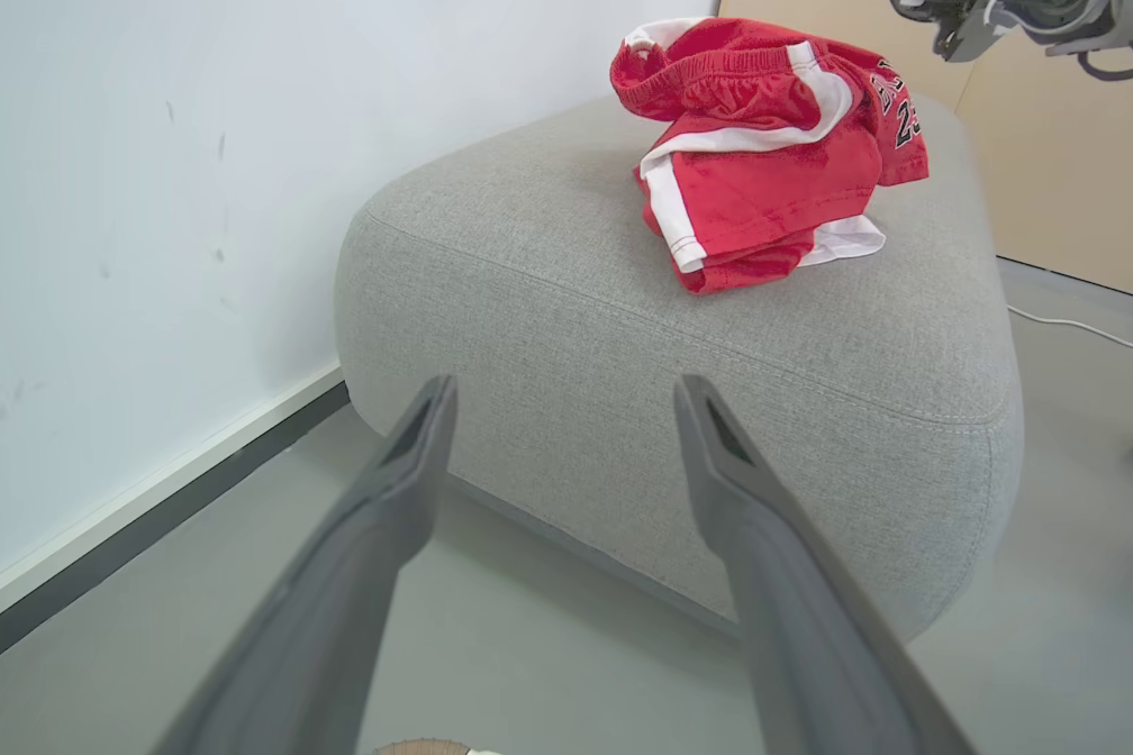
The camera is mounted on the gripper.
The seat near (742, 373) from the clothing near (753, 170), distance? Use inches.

Approximately 5.3 inches.

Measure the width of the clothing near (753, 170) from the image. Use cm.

Approximately 19.2 centimetres.

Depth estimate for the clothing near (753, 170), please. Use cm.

Approximately 35.0 centimetres.

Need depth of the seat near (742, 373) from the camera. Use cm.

Approximately 34.6 centimetres.

